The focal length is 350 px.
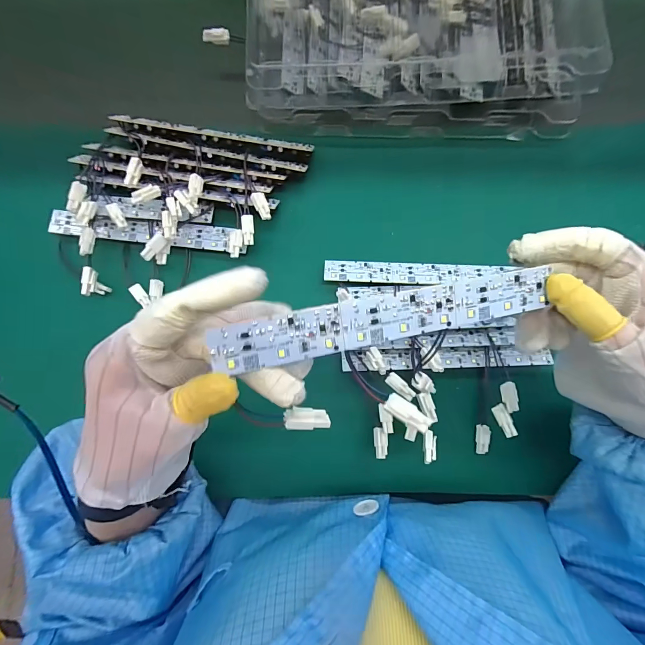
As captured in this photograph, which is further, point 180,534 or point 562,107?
point 562,107

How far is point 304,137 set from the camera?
35.8 centimetres

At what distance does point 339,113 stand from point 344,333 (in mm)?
270

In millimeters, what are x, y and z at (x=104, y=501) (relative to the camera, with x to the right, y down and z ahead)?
(-111, 91, 179)

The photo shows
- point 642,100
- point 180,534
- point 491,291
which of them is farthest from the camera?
point 642,100

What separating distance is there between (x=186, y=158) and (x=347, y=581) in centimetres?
36.8

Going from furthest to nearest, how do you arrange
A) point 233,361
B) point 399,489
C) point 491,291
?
point 399,489
point 491,291
point 233,361

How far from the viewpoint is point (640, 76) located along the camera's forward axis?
2.068 ft

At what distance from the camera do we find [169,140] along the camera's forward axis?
33.4 centimetres

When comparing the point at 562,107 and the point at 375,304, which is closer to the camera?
the point at 375,304

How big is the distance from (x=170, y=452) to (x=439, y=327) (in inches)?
5.85

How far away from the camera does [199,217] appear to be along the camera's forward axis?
13.16 inches

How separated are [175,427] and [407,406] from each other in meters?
0.12

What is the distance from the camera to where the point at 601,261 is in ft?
0.65

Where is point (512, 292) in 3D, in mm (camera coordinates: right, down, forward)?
(106, -17, 197)

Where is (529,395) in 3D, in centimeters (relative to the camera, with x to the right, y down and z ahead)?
(19.0, 6.7, 32.4)

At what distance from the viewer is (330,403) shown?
13.63 inches

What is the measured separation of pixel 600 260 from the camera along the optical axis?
197 millimetres

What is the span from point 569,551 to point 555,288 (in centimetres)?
24.9

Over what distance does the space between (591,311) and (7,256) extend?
65.4cm

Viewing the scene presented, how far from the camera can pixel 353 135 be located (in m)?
0.35

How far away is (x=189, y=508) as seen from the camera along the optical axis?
24.9 centimetres

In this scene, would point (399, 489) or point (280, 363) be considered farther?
point (399, 489)
